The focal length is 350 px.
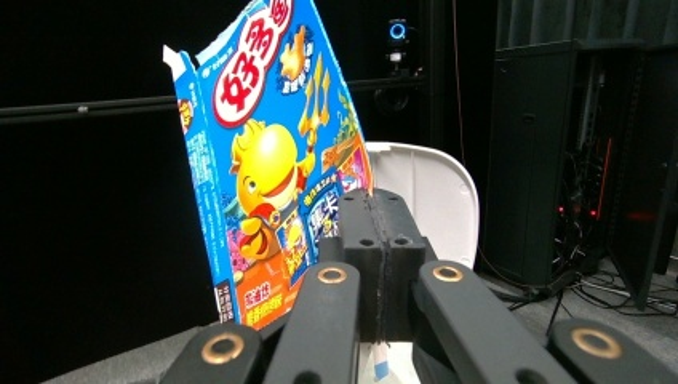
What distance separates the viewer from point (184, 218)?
111.8 cm

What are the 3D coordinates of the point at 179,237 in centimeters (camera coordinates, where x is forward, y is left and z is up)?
(112.6, 51.5, -14.9)

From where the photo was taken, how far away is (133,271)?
43.08 inches

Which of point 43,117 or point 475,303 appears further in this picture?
point 43,117

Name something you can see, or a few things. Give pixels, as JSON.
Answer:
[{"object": "box", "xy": [267, 160]}]

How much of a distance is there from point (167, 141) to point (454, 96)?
3.812 feet

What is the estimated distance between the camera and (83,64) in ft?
2.996

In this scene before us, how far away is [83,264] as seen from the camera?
3.386 ft

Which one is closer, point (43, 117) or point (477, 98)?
point (43, 117)

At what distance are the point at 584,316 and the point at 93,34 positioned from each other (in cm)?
210.0

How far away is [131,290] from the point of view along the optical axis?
1109 mm

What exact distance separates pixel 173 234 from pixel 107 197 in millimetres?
215

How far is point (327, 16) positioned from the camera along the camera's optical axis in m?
1.300

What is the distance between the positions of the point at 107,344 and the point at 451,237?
1.285 m

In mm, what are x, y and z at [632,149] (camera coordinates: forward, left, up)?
(1628, -1389, 199)

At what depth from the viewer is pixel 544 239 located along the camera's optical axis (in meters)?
1.571

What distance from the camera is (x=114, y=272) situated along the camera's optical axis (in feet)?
3.518

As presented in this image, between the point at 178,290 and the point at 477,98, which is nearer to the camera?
the point at 178,290
